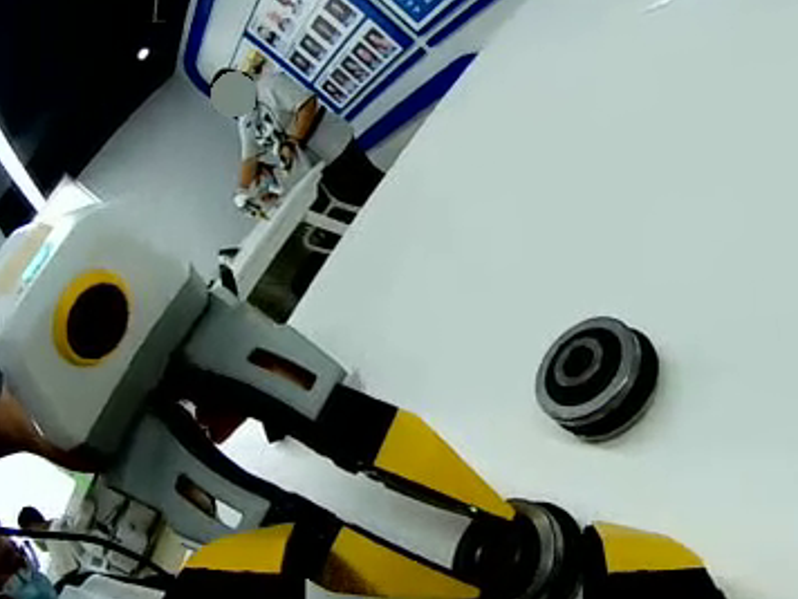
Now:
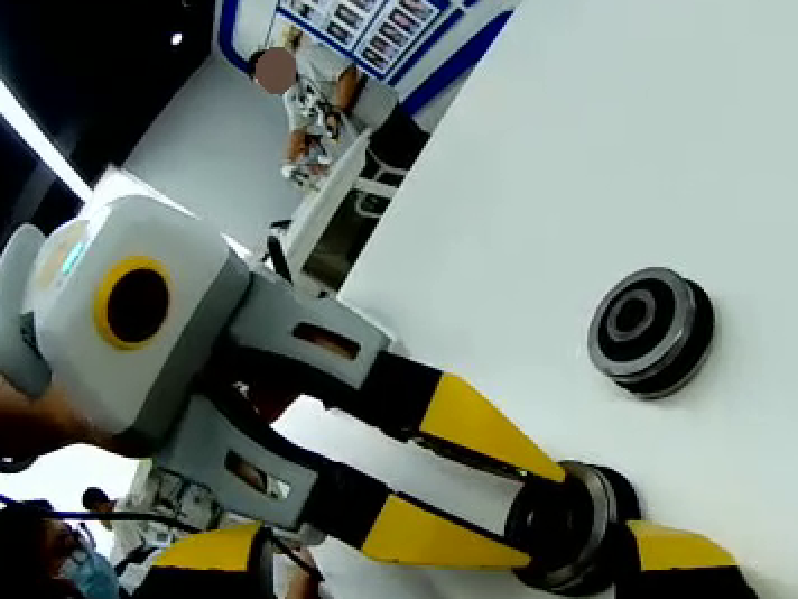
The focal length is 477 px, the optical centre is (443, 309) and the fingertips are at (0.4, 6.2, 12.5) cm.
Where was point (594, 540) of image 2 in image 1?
[541, 574]
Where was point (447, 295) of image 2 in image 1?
[396, 333]
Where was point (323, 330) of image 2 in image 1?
[280, 358]
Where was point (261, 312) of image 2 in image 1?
[217, 335]
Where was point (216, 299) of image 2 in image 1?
[173, 319]
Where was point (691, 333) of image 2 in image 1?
[636, 380]
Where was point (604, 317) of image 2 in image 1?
[552, 362]
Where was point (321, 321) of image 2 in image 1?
[278, 349]
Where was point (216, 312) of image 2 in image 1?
[172, 332]
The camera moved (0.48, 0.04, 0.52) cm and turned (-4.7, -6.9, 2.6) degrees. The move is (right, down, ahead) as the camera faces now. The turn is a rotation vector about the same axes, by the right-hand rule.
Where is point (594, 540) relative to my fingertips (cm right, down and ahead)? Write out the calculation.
Same point in image 1: (541, 574)
Lens distortion: too large to triangulate
Depth by eye ≈ 11.5 cm
Right of the camera ≈ 4.1 cm
Down from the camera ≈ 6.3 cm
From the fingertips = (right, down, depth) - fingertips = (4.1, 6.3, 11.5) - (0.4, 6.2, 12.5) = (3.7, 0.1, -1.0) cm
Is that point where the fingertips would close? maybe
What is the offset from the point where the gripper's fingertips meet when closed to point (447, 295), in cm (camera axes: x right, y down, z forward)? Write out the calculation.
Same point in image 1: (396, 333)
Lens distortion: small
With the camera's turn undone = (396, 333) rotated by (4.7, 6.9, -2.6) degrees = (454, 295)
Disparity in x = 454 - 447 = 7 px, too small to triangulate
Depth by eye ≈ 33.3 cm
Right of the camera = (x - centre x) × depth / focal length = (447 - 443) × 33.3 / 477 = 0.3 cm
Down from the camera = (y - centre y) × depth / focal length = (295 - 309) × 33.3 / 477 = -1.0 cm
From the fingertips = (right, down, depth) - fingertips = (0.3, -1.0, 33.3) - (0.4, 6.2, 12.5) = (-0.1, -7.2, 20.8) cm
Is that point where the fingertips would close? no
